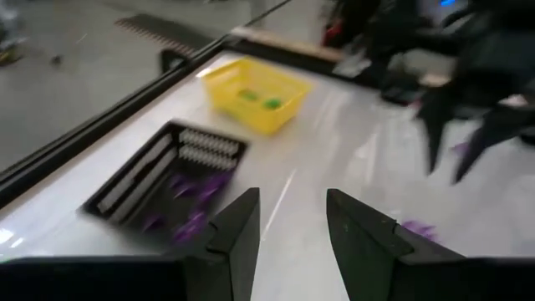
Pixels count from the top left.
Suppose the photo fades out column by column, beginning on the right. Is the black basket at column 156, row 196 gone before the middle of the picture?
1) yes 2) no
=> 2
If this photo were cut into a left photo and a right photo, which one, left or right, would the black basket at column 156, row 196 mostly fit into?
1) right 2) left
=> 2
